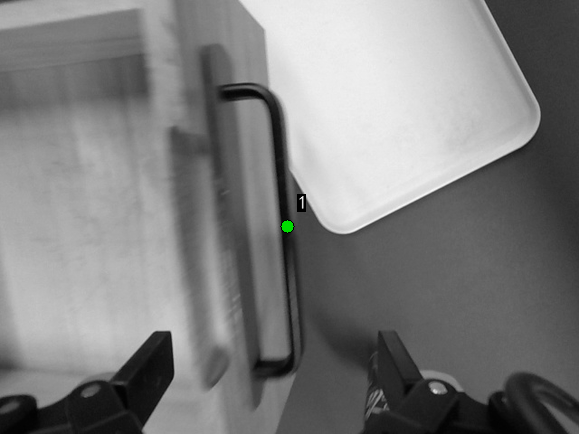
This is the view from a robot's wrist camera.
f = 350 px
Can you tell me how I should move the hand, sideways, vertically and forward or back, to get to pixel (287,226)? right: 0.6 cm, up: 4.2 cm, forward: 4.9 cm
